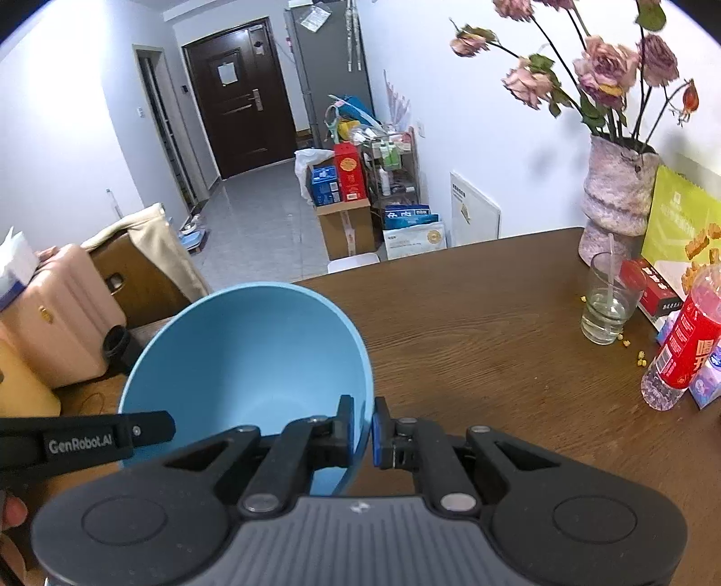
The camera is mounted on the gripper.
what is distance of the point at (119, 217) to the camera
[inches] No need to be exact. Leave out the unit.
86
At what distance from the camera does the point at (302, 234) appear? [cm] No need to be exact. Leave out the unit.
250
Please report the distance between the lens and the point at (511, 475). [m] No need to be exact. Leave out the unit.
0.06
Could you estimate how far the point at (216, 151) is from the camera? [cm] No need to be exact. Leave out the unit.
403
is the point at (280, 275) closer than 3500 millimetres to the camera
yes
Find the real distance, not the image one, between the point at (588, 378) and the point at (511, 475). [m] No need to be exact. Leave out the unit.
0.40
